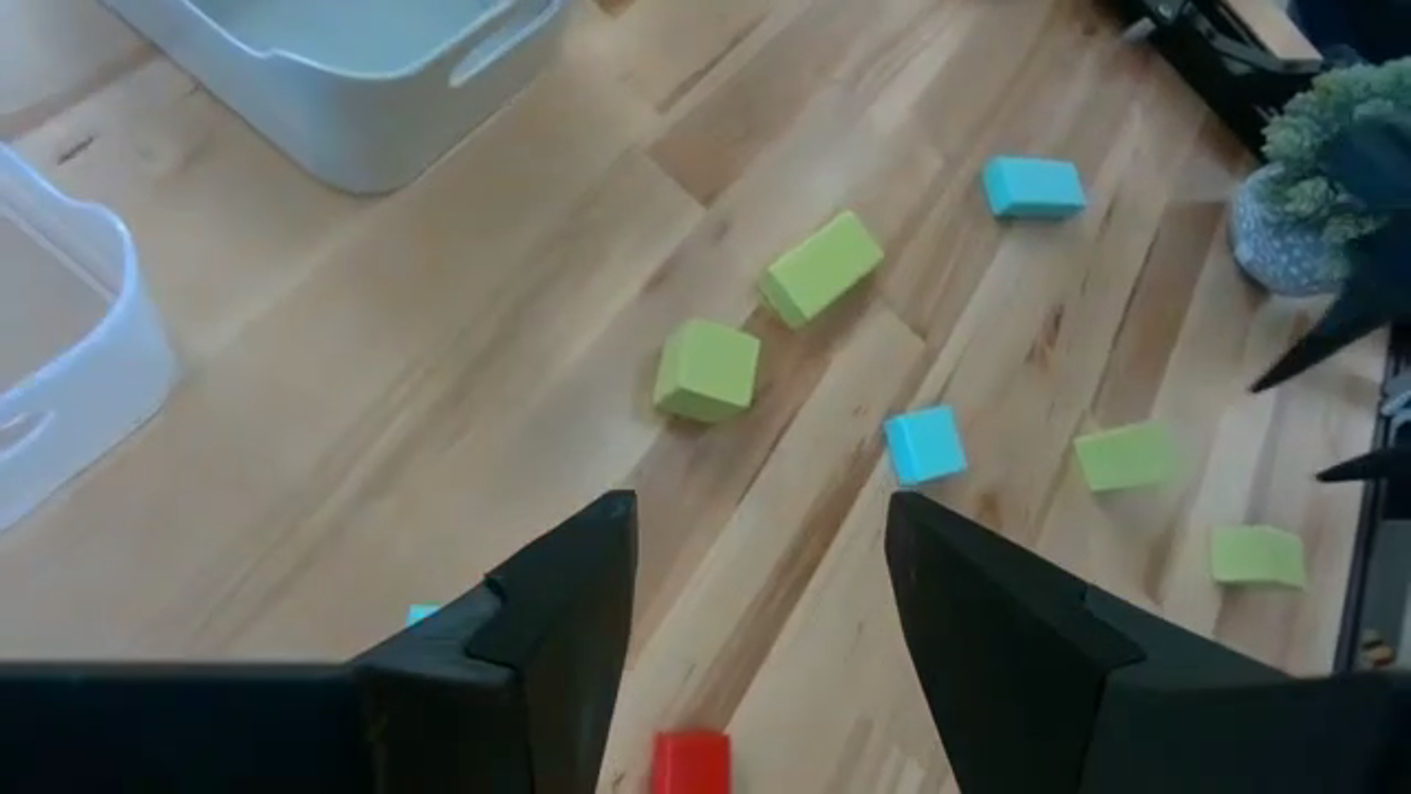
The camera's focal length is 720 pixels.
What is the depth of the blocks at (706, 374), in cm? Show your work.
Real size ≈ 3.9 cm
Edge pixels: (697, 419), (718, 324)
Size in pixels = √((718 - 697)² + (419 - 324)²) = 97 px
Distance = focal length × real size / size in pixels = 720 × 3.9 / 97 = 28.9 cm
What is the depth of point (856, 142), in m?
0.38
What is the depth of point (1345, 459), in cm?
48.0
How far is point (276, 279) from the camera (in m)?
0.25
